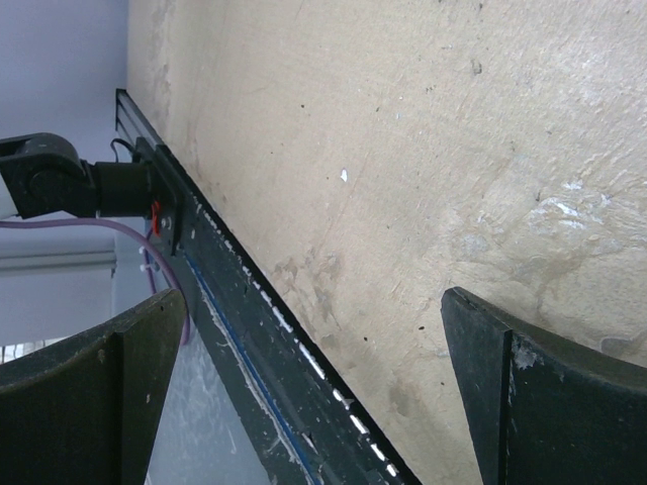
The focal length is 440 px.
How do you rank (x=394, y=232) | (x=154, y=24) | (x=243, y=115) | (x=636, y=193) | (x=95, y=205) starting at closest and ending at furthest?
(x=636, y=193) < (x=394, y=232) < (x=243, y=115) < (x=95, y=205) < (x=154, y=24)

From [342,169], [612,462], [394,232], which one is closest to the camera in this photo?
[612,462]

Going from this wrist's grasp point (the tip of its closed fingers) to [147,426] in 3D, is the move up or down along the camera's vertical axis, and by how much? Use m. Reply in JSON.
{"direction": "down", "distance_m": 0.032}

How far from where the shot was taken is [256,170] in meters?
0.299

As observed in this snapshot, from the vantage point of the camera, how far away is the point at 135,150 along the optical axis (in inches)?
22.48

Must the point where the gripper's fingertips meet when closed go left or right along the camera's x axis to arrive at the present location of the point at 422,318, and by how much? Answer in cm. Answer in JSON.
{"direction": "right", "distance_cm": 4.4}

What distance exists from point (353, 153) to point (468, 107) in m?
0.067

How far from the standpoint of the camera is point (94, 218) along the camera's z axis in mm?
439

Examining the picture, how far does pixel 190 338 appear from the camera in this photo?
431 millimetres

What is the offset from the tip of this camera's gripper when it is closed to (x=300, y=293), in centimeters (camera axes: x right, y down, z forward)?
(-1.0, 1.2, 10.9)

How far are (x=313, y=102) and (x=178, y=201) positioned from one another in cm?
24.6

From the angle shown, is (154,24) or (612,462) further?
(154,24)

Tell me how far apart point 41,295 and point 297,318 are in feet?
2.363

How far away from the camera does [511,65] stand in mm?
139

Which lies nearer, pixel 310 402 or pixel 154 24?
pixel 310 402

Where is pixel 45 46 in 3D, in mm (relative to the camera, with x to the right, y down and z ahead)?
(-402, -283, 621)

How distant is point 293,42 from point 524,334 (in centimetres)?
21.2

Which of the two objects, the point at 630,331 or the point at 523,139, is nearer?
the point at 630,331

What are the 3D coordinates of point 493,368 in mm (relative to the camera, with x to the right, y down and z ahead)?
(42, 31, 108)

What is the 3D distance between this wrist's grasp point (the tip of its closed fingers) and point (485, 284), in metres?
0.060

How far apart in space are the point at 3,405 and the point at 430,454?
160mm

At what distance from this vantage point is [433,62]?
165mm

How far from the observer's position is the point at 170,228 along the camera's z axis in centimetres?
45.6

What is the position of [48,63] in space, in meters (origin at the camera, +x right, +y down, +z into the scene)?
(-0.407, -0.265, 0.634)

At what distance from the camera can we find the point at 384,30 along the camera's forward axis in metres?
0.186

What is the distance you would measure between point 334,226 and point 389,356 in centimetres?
7.1

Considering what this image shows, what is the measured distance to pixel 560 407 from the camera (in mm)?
78
